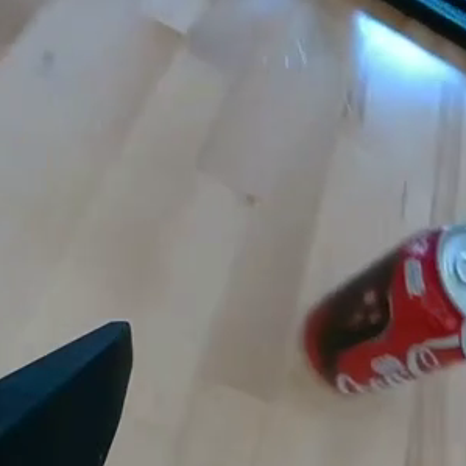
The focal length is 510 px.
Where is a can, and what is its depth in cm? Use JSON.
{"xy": [390, 328], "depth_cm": 24.0}
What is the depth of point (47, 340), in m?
0.262
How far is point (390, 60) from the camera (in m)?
0.481
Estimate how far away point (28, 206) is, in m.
0.288
